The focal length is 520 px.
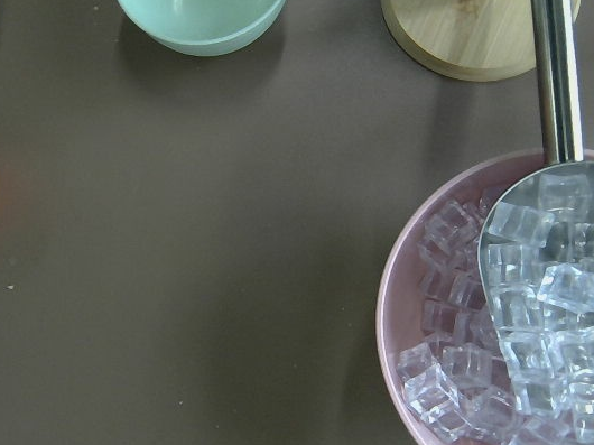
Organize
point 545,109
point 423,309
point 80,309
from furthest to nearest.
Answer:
point 80,309 → point 423,309 → point 545,109

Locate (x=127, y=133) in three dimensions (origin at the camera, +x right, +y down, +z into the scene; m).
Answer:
(-0.136, -0.071, 0.412)

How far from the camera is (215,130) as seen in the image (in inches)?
16.12

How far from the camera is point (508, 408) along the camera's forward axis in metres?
0.299

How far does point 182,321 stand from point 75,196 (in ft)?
0.431

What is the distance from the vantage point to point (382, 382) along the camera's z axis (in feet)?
1.213

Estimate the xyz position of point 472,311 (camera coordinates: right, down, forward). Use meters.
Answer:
(0.110, 0.056, 0.330)

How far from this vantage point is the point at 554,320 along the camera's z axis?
11.34 inches

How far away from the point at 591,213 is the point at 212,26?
303mm

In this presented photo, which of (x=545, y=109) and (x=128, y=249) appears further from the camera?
(x=128, y=249)

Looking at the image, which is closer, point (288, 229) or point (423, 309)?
point (423, 309)

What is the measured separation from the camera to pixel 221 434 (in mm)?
367

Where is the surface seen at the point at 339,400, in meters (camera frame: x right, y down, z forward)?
(0.030, 0.128, 0.368)

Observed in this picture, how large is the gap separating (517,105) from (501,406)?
8.87 inches

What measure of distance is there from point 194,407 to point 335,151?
21.8cm

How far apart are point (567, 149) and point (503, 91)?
0.480 feet

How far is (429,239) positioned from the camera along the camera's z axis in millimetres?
330

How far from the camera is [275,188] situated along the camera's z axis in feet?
1.309

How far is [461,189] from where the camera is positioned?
30.7 centimetres

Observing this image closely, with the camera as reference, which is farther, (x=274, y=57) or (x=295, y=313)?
(x=274, y=57)

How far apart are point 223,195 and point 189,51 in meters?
0.108

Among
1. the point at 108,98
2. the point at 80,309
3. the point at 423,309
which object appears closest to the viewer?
the point at 423,309

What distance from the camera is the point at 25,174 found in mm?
409
